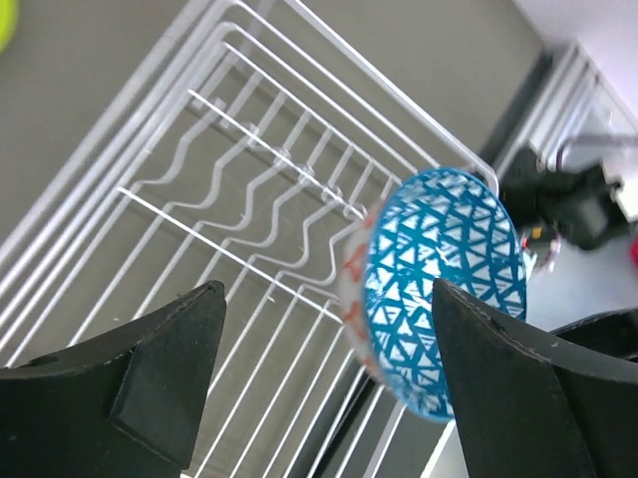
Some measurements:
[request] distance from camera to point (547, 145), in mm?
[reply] The camera is 567 mm from point (547, 145).
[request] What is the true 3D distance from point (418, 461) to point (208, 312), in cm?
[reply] ~43.2 cm
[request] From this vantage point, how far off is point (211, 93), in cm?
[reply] The camera is 38.5 cm from point (211, 93).
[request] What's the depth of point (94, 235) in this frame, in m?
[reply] I'd say 0.339 m.
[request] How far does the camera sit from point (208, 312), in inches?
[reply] 5.2 in or so.
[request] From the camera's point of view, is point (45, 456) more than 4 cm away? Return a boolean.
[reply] true
